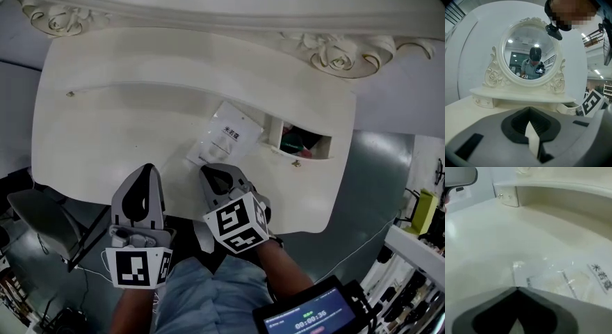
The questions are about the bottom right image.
1. What distance separates the surface at (x=475, y=252) from the camera? Answer in a sentence.
In camera coordinates, the surface at (x=475, y=252) has a depth of 7.0 inches.
2. Camera distance of the surface at (x=578, y=296)? Answer in a sentence.
Seen from the camera, the surface at (x=578, y=296) lies at a depth of 4.1 inches.
3. depth check: the sachet at (x=586, y=283) vs the surface at (x=573, y=240), which is farther
Answer in a sentence.
Given the sachet at (x=586, y=283) and the surface at (x=573, y=240), the farther one from the lens is the surface at (x=573, y=240).
4. Q: distance between the sachet at (x=586, y=283) and the surface at (x=480, y=260)? Reply in plain English.
Straight-line distance, the sachet at (x=586, y=283) to the surface at (x=480, y=260): 6.1 inches.
5. Distance of the surface at (x=471, y=182) from camera < 2.6 inches?
no
6. Let me know the depth of the surface at (x=480, y=260). Answer in a sentence.
Along the camera's viewing axis, the surface at (x=480, y=260) is 6.3 inches out.
7. i need the depth for the surface at (x=519, y=225)
Answer in a sentence.
Measured from the camera, the surface at (x=519, y=225) is 9.3 inches away.
8. Tell me how far it is between the surface at (x=519, y=225) and the surface at (x=578, y=296). Answer in a sentence.
The surface at (x=519, y=225) and the surface at (x=578, y=296) are 7.3 inches apart.
